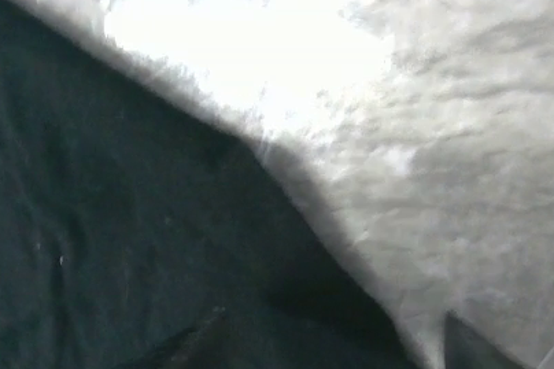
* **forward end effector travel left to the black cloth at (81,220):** 3.5cm
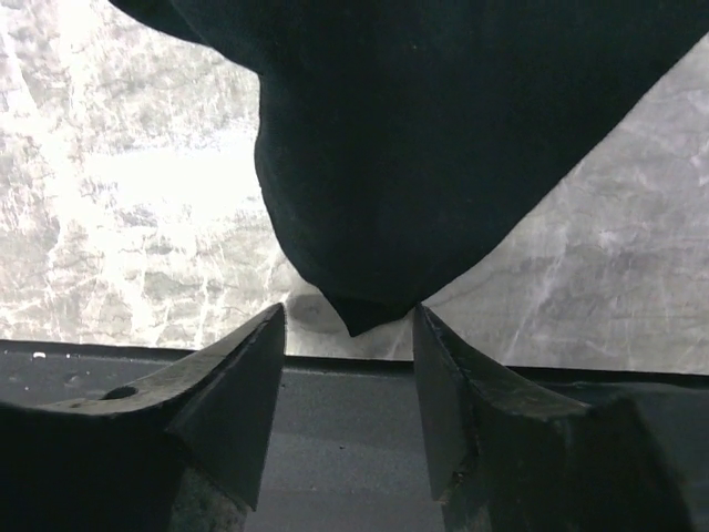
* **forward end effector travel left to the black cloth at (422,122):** 2.6cm
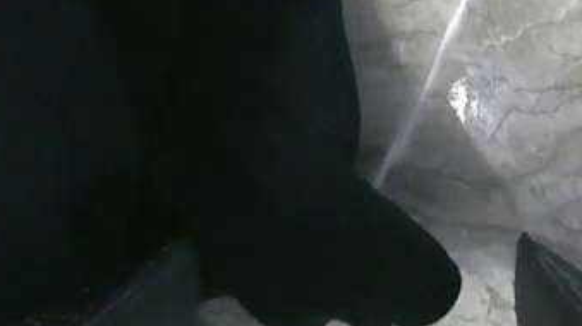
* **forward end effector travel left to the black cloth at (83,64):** 0.9cm
